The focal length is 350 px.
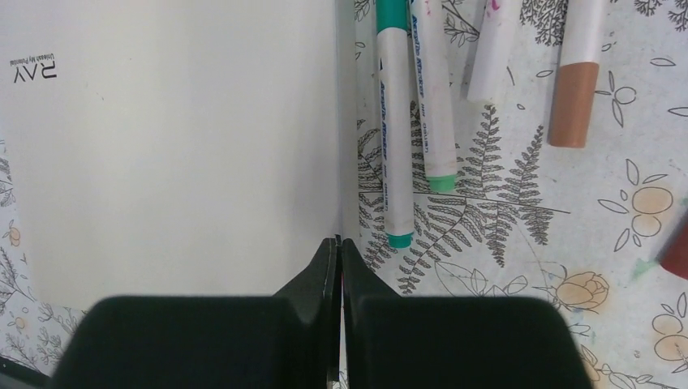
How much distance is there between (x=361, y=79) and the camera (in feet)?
0.516

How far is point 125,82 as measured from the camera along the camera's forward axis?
187mm

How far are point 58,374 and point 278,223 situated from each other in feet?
0.471

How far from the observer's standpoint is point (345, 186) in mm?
158

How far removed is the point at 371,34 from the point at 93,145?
17.2cm

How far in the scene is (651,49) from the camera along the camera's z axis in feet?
0.413

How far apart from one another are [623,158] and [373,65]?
0.351ft

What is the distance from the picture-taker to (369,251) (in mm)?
169

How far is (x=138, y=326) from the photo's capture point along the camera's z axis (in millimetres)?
32

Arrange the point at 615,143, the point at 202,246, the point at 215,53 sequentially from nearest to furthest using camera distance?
the point at 615,143 → the point at 215,53 → the point at 202,246

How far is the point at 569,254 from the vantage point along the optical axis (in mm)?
144

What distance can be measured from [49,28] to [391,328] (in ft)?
0.865

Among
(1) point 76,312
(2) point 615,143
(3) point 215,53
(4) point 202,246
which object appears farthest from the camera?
(1) point 76,312

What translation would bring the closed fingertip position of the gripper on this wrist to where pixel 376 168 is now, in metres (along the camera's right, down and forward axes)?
(0.016, -0.032, 0.012)

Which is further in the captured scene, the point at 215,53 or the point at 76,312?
the point at 76,312

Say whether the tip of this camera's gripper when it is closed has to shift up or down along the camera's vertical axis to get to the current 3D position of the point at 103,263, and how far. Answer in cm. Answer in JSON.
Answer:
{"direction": "down", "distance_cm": 2.3}

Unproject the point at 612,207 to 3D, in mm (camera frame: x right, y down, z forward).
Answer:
(106, 4, 137)

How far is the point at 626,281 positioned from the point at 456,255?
6.7 cm

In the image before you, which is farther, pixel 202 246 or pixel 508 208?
pixel 202 246

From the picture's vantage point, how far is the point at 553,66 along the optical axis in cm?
13.5

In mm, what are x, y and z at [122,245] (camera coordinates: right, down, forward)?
(-137, 29, 212)

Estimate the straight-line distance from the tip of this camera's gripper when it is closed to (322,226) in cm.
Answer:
2.0

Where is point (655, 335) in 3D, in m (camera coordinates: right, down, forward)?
(0.125, 0.055, 0.140)

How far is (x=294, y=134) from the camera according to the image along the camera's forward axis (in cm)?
16.2

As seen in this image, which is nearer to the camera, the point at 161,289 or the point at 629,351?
the point at 629,351

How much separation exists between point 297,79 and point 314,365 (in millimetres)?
131

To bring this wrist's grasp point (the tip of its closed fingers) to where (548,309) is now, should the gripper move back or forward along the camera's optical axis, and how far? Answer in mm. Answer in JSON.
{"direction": "back", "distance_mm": 115}
